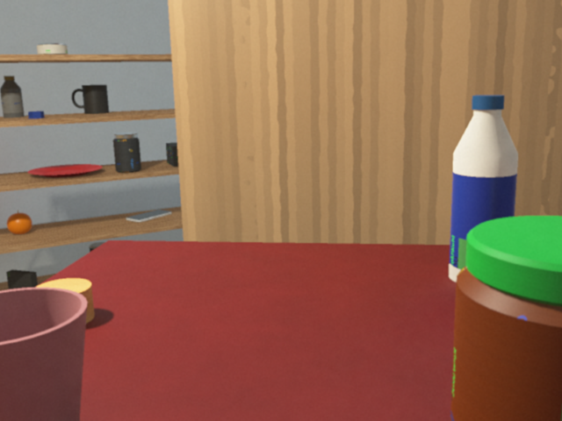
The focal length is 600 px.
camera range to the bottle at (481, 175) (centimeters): 57
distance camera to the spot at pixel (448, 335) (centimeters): 48
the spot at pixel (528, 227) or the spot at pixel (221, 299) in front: spot at pixel (528, 227)
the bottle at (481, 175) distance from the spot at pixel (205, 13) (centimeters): 67
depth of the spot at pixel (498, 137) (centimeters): 56
